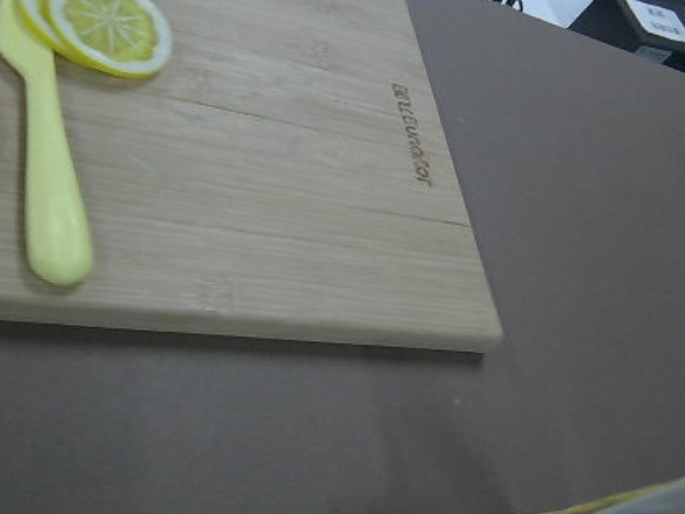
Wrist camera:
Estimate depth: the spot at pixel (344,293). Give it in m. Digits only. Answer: 0.335
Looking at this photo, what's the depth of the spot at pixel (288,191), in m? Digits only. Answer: 0.349
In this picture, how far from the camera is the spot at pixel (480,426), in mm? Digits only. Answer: 356
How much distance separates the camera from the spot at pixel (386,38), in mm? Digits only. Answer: 447
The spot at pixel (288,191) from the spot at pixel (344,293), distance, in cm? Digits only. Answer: 5.4
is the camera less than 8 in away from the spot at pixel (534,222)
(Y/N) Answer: N
